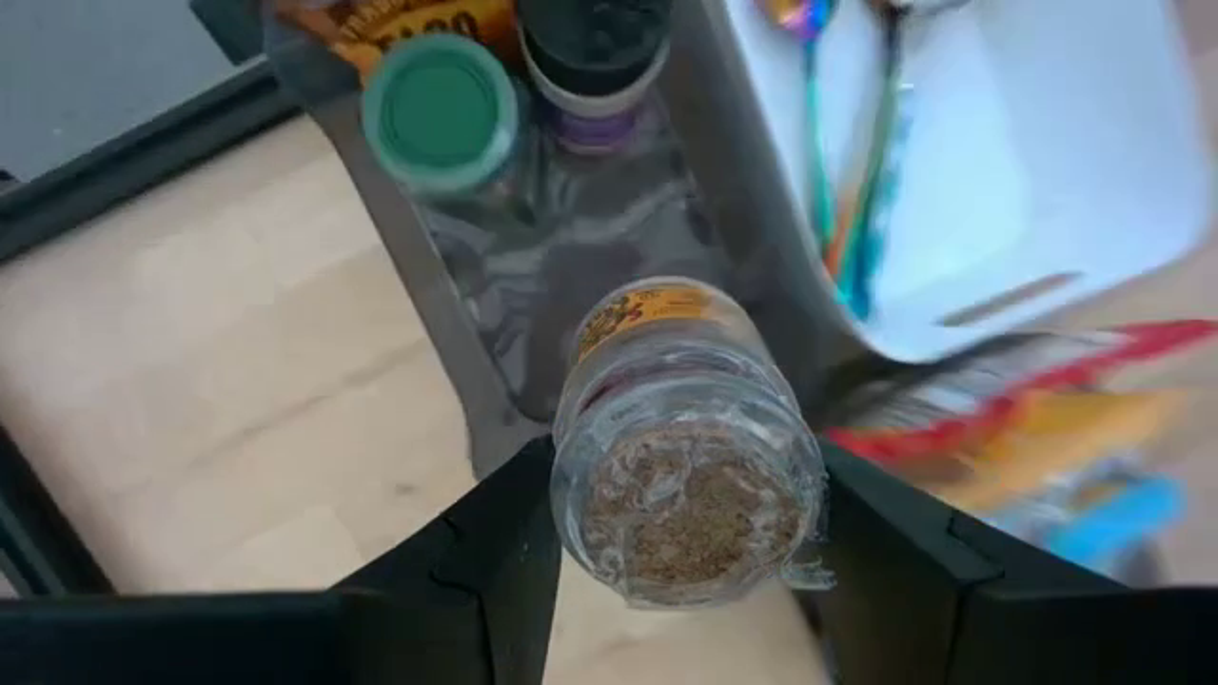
Determine whether the green-capped bottle is wider than 3.1 centimeters. Write 'absent' for anything that's not in the picture.
=> yep
